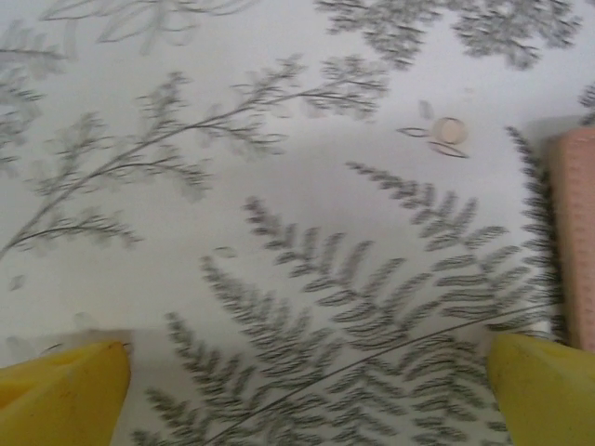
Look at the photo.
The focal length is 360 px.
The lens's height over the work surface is 9.7cm.
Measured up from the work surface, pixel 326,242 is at 0.0cm.
